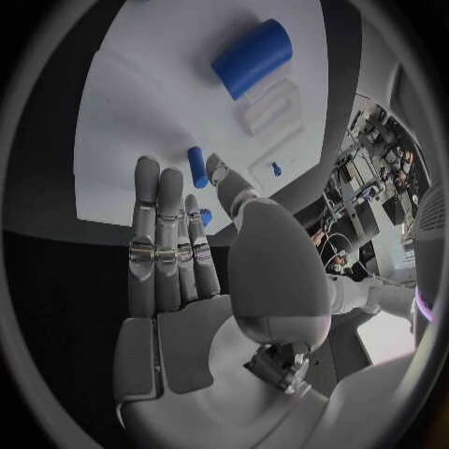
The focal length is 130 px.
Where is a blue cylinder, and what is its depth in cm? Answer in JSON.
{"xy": [200, 178], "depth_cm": 12.0}
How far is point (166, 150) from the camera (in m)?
0.129
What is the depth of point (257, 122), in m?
0.135
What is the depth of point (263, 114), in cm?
12.6
